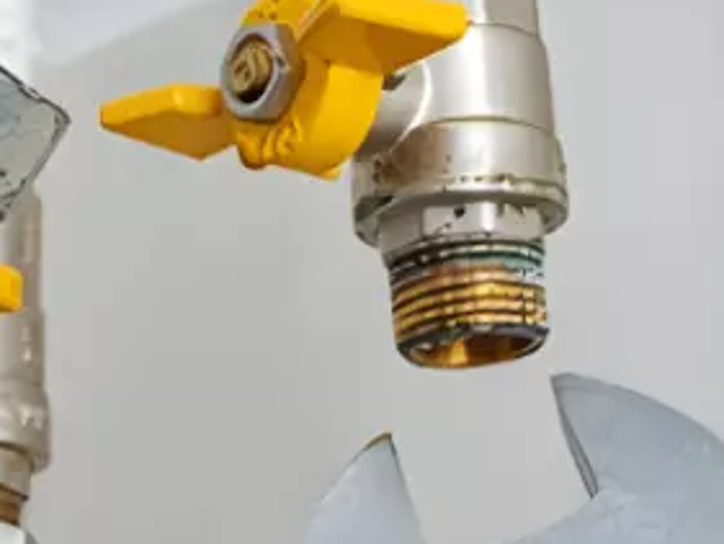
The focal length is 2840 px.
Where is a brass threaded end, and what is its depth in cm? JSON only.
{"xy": [470, 302], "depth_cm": 39.0}
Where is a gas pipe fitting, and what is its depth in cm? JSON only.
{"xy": [462, 140], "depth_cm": 39.5}
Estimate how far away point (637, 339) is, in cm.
47.7
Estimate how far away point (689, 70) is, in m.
0.484
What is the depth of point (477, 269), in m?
0.392
